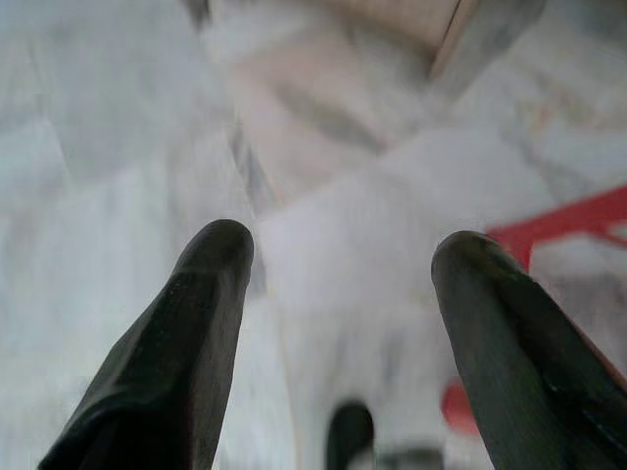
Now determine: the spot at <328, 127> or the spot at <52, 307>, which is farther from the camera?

The spot at <328, 127>.

